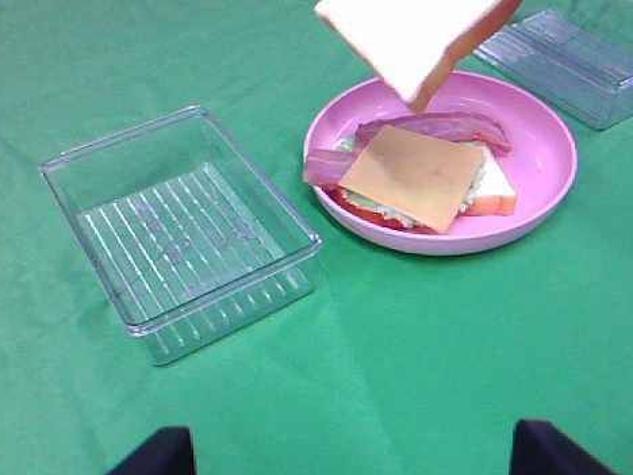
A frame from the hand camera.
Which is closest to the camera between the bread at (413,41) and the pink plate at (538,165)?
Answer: bread
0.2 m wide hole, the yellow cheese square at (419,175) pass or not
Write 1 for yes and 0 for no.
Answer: 1
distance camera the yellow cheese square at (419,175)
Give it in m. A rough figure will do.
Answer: 0.50
